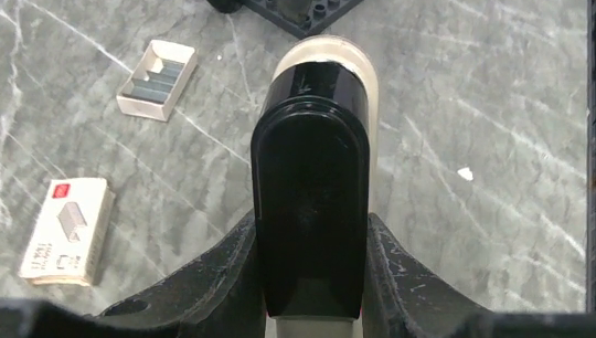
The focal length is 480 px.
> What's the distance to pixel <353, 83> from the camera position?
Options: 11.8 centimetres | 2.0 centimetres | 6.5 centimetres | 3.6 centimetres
11.8 centimetres
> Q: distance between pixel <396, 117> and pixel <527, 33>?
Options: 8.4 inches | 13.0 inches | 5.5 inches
5.5 inches
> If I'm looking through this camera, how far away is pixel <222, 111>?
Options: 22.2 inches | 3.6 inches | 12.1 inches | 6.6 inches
12.1 inches
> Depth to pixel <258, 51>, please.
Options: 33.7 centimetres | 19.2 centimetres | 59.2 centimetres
33.7 centimetres
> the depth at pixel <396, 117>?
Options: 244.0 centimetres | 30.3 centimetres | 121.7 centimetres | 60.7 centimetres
30.3 centimetres
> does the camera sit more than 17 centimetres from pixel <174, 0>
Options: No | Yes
Yes
